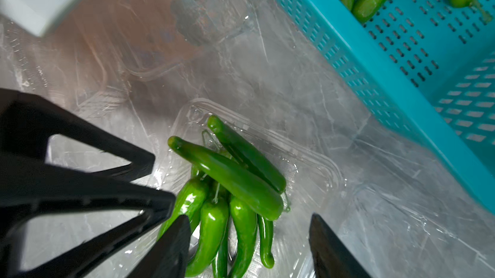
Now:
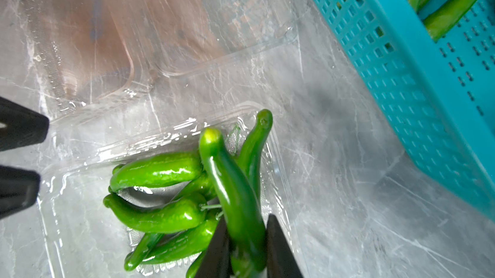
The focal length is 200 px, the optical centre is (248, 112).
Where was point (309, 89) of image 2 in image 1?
[275, 70]
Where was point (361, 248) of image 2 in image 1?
[344, 210]
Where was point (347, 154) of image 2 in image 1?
[318, 125]
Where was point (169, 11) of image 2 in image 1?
[138, 21]
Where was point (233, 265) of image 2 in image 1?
moved
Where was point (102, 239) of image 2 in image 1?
hidden
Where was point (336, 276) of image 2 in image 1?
hidden
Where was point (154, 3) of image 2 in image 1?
[124, 16]
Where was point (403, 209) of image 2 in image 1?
[377, 168]
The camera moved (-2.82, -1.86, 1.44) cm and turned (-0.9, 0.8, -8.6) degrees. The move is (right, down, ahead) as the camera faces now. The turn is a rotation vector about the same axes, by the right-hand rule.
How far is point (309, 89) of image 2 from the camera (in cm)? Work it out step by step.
In image 1: (275, 70)
Lens distortion: small
Without the rotation = (275, 70) rotated by (0.9, -0.8, 8.6) degrees = (278, 71)
Disparity in x = 278 − 309 = -31 px
Pixels from centre = 278 − 248 = 30 px
Depth = (focal length × move right − pixels from centre × move ahead) ÷ disparity = (200 × (-2.82) − 30 × 1.44) ÷ (-31) = (-564 − 43.2) ÷ (-31) = -607.2 ÷ (-31) = 19.6 cm
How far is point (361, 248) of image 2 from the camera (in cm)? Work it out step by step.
In image 1: (344, 210)
Lens distortion: small, but non-square pixels can throw off triangulation
Depth ≈ 18.5 cm
